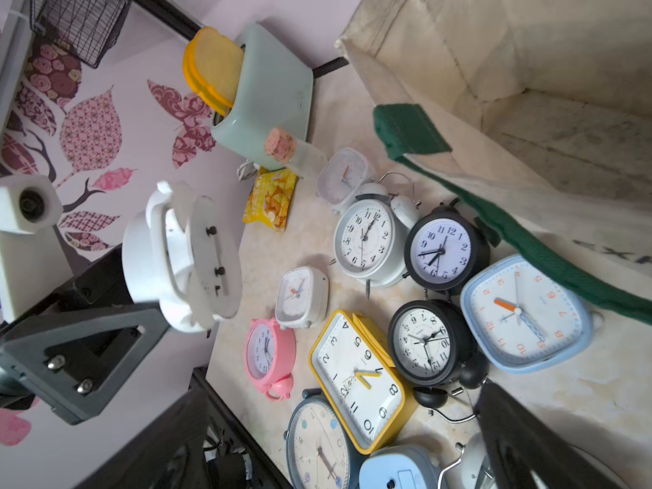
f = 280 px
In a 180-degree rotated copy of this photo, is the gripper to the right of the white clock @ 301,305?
no

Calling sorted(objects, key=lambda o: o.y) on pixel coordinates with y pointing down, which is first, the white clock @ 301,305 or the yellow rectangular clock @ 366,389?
the white clock

